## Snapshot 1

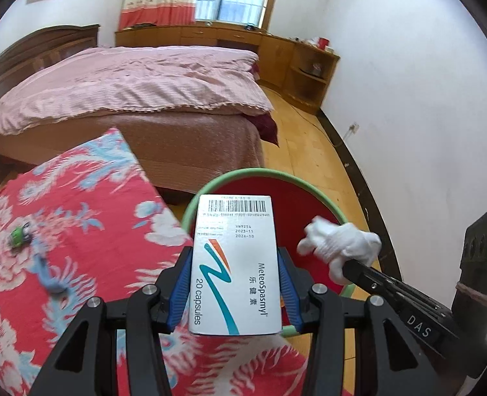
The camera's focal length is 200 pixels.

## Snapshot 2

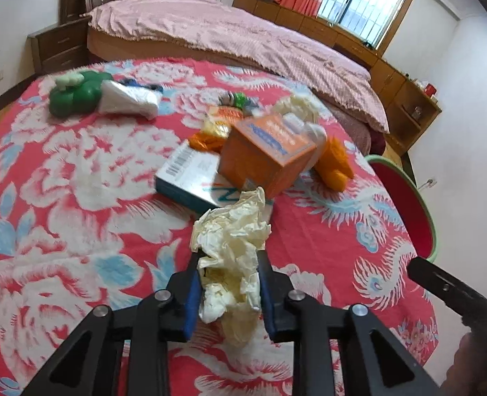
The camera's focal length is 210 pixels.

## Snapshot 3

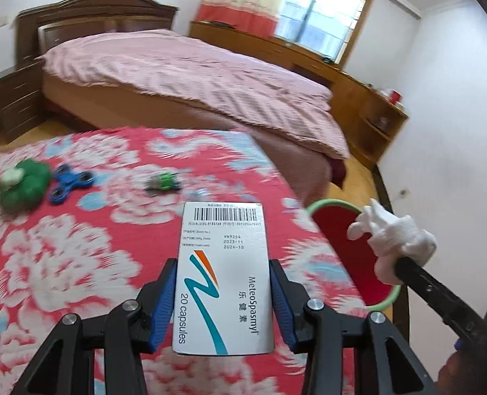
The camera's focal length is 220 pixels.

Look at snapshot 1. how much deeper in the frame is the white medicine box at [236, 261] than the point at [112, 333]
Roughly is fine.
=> About 50 mm.
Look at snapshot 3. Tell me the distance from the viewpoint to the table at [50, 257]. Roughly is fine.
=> About 155 mm.
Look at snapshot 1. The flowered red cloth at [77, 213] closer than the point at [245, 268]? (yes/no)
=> No.
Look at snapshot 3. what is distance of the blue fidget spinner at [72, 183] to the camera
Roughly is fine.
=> About 220 mm.
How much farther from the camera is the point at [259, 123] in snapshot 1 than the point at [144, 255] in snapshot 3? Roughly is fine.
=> 452 mm.
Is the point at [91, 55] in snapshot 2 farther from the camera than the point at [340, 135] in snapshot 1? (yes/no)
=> No.
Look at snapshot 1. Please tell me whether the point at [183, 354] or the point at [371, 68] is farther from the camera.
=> The point at [371, 68].
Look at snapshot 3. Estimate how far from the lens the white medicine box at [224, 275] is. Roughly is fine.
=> About 105 mm.
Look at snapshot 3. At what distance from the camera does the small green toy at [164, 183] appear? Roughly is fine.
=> About 266 mm.
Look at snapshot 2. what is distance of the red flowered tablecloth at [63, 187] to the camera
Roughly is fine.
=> About 130 mm.
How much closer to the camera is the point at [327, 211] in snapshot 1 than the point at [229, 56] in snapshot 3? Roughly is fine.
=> 1385 mm.
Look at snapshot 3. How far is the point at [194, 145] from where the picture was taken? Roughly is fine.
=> About 373 mm.
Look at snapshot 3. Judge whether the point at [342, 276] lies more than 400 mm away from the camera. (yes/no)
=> No.
